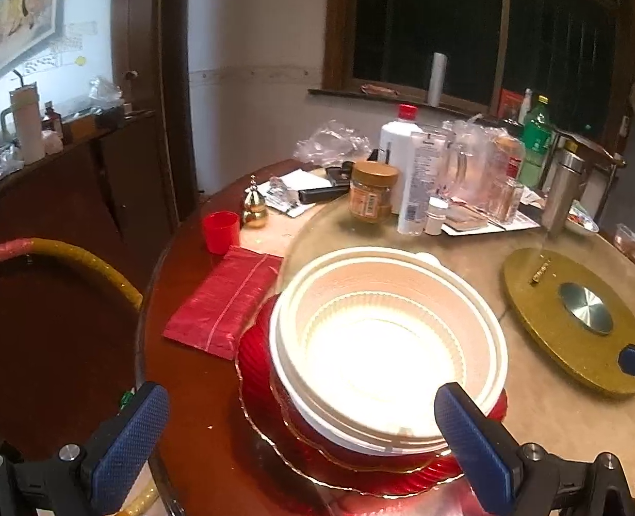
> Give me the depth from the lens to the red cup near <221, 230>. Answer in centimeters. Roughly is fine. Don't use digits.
Forty-three centimetres.
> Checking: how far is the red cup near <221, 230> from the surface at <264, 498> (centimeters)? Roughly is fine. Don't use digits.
Thirty-four centimetres.
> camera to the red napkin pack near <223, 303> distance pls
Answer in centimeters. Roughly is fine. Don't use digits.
Thirty-four centimetres.
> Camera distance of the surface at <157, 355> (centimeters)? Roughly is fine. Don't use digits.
Twenty-nine centimetres.
